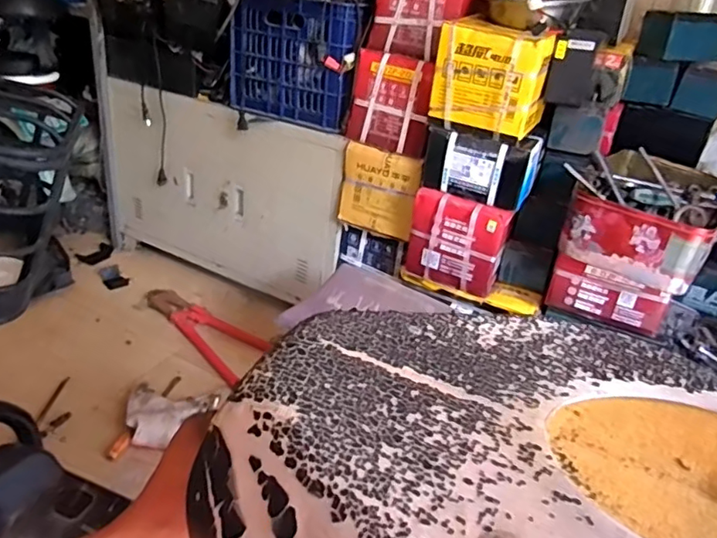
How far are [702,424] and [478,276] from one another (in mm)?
925

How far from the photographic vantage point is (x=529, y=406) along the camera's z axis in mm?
274

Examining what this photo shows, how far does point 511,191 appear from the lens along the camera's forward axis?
1112 mm

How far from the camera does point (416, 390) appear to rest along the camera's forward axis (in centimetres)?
27.9

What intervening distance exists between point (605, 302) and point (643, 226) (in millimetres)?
192

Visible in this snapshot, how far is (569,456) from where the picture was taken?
25.1 cm

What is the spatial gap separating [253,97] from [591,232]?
85.1 centimetres

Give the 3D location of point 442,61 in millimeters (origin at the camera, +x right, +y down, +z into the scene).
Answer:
(160, -399, 1051)

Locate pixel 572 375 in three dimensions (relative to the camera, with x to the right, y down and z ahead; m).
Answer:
(0.112, 0.055, 0.299)

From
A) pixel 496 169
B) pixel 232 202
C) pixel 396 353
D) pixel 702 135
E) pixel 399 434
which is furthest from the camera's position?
pixel 232 202

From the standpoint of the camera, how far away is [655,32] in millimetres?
1211

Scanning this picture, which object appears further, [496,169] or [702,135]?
[702,135]

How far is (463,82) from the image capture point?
104.7cm

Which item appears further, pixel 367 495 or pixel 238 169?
pixel 238 169

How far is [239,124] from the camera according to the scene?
1376 millimetres

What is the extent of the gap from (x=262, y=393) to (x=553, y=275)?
96.0cm

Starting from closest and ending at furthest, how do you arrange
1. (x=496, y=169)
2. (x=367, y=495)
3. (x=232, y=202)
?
(x=367, y=495), (x=496, y=169), (x=232, y=202)

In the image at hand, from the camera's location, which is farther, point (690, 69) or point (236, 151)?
point (236, 151)

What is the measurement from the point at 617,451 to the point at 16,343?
1.50 m

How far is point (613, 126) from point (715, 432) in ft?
3.85

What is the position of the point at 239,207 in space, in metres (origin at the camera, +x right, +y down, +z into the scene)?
(-0.325, -0.170, 1.522)

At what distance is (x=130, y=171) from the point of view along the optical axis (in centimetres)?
168.7

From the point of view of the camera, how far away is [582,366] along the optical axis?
30.7 cm
